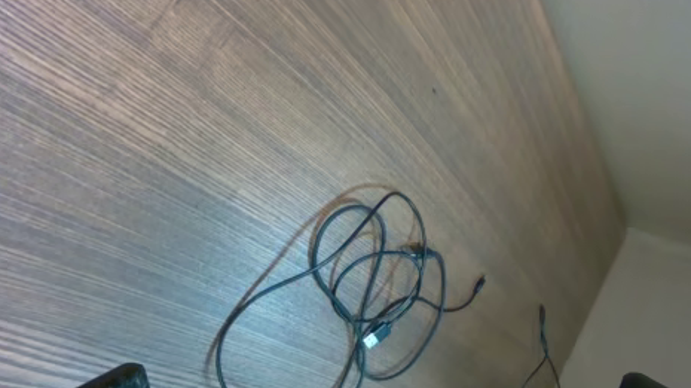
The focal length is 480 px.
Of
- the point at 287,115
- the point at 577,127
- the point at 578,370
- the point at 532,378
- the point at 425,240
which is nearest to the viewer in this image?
the point at 287,115

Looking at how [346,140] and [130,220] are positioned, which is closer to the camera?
[130,220]

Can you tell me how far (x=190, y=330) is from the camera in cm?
36.1

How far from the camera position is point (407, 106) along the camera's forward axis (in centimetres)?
44.9

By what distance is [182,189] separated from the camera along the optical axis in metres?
0.332

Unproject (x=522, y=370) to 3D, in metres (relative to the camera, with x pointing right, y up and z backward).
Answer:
(0.300, -0.300, -0.779)

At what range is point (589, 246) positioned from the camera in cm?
83.5

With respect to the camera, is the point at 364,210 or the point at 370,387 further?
the point at 370,387

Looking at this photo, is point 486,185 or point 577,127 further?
point 577,127

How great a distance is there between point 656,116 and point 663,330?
471mm

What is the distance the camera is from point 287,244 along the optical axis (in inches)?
15.71

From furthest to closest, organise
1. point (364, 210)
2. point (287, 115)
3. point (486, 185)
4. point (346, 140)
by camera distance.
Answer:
point (486, 185), point (364, 210), point (346, 140), point (287, 115)

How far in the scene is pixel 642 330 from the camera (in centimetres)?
87.5

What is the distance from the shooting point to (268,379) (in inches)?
16.52

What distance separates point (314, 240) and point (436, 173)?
0.160 m

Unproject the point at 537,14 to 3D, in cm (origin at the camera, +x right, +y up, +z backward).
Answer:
(22.1, 20.7, -54.9)

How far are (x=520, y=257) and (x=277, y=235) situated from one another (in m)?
0.420

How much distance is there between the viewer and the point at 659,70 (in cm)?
55.2

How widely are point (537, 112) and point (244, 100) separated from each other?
0.408 m

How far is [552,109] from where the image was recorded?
62.4 centimetres

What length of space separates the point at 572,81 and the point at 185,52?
0.532m

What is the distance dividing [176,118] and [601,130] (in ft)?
2.111

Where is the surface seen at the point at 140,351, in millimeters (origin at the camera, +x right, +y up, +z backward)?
(-141, -109, -339)
